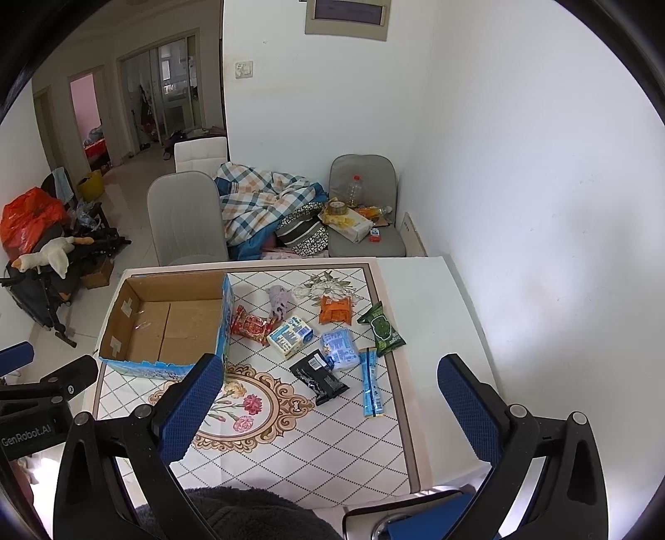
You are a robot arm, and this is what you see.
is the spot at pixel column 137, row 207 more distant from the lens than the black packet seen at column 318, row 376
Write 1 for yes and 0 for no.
1
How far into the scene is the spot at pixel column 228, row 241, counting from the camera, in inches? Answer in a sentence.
The distance from the camera to the spot at pixel column 228, row 241 is 44.2in.
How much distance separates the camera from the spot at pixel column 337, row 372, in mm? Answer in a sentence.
From the lens, the spot at pixel column 337, row 372 is about 548mm away.
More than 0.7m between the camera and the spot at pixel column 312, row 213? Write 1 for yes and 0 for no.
1
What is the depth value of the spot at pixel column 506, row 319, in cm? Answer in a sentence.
Measured from the camera, the spot at pixel column 506, row 319 is 54.7cm away.
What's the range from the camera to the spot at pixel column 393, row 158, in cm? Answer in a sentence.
The spot at pixel column 393, row 158 has a depth from the camera of 122.0cm.
